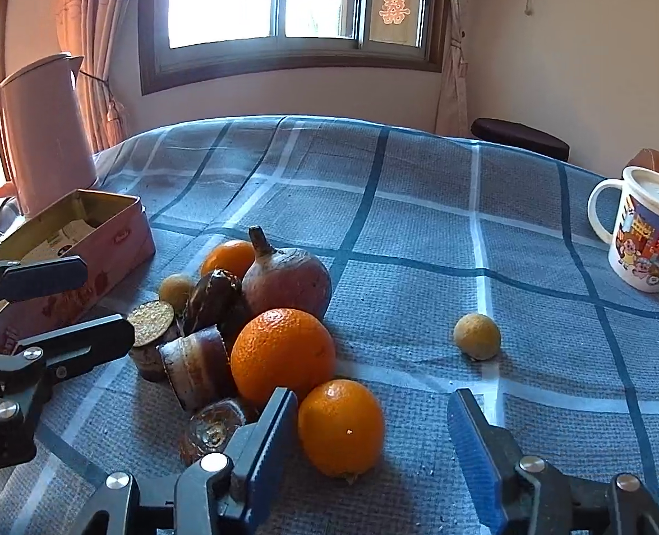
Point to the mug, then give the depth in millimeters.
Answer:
[647, 235], 198 millimeters

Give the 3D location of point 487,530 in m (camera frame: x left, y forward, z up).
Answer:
(-0.059, 0.094, -0.102)

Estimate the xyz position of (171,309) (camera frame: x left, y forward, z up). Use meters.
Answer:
(0.084, 0.168, -0.020)

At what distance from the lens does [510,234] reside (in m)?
0.29

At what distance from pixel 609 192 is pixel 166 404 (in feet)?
1.35

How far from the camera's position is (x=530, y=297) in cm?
21.5

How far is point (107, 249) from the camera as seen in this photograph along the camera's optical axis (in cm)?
22.1

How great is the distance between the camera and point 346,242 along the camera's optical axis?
0.27 meters

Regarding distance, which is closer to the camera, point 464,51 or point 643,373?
point 643,373

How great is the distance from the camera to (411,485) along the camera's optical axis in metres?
0.12

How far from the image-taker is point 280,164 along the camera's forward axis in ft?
1.22

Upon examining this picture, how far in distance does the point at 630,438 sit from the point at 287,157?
1.303 feet

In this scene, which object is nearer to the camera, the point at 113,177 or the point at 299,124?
the point at 299,124

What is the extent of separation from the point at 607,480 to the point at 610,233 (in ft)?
0.88

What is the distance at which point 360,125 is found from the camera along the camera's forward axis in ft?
1.24

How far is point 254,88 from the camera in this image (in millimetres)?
1254

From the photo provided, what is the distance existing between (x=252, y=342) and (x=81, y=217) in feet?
1.04

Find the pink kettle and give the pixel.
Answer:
[47, 134]

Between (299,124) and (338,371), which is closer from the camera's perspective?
(338,371)
